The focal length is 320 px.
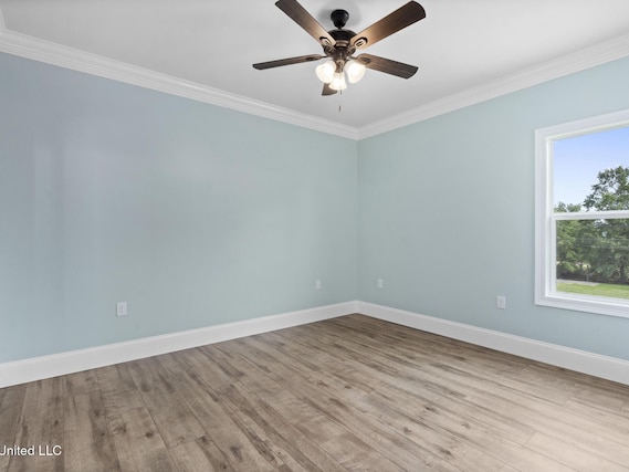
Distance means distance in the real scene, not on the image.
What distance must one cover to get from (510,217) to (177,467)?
3304 mm

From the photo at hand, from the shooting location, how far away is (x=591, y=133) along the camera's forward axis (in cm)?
272

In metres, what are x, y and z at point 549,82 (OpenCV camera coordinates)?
(2.11, -1.38, 2.87)

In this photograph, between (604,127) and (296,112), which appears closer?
(604,127)

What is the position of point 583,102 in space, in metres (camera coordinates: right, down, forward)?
(2.26, -1.12, 2.69)

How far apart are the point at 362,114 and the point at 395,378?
3.09 m

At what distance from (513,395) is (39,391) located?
345 cm

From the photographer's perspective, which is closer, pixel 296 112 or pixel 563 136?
pixel 563 136

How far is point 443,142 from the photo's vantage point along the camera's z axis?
12.1ft

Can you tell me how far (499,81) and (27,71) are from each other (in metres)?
4.12

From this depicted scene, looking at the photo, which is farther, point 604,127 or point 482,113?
point 482,113

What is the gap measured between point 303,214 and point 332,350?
70.0 inches

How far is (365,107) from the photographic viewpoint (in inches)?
153

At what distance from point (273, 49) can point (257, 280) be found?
2.37m

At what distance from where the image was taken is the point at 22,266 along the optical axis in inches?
99.7

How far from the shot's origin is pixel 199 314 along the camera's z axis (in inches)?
133

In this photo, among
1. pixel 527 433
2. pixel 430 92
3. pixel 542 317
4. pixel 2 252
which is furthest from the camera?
pixel 430 92

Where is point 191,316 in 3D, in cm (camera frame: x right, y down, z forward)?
(-126, 83, 333)

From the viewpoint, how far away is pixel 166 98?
10.5 feet

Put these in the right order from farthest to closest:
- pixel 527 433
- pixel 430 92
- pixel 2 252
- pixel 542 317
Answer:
pixel 430 92 > pixel 542 317 > pixel 2 252 > pixel 527 433

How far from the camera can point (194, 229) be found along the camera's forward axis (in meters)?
3.34

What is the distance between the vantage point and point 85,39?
8.34 ft

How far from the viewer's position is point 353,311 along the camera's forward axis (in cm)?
470
